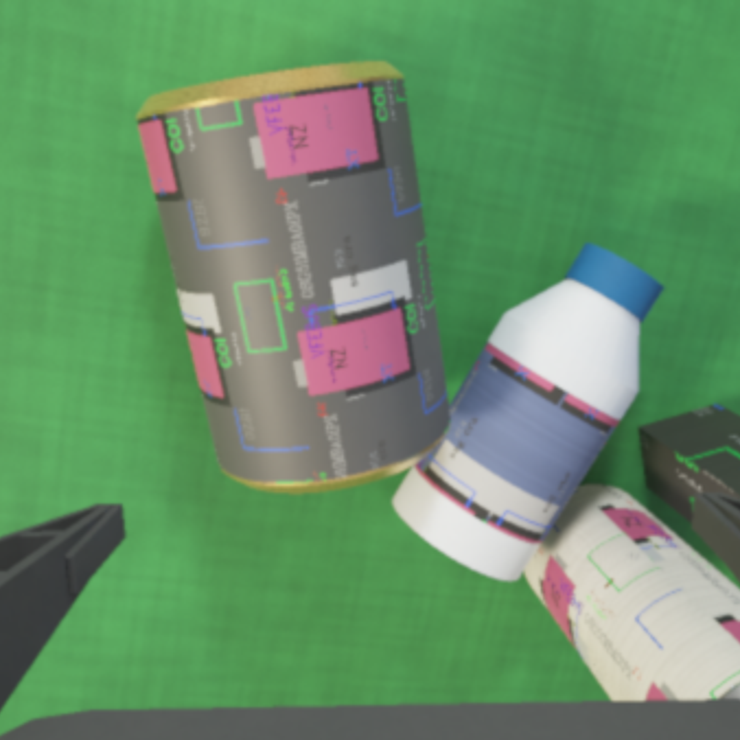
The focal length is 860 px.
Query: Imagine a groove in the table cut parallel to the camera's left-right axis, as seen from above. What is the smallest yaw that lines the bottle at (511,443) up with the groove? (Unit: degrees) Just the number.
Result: 60
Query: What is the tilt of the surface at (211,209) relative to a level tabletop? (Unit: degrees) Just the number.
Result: 37
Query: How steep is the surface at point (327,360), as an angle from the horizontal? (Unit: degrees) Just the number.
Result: 1
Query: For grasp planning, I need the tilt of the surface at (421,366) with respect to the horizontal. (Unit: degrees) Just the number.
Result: 46
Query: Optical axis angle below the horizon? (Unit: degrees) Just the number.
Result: 73
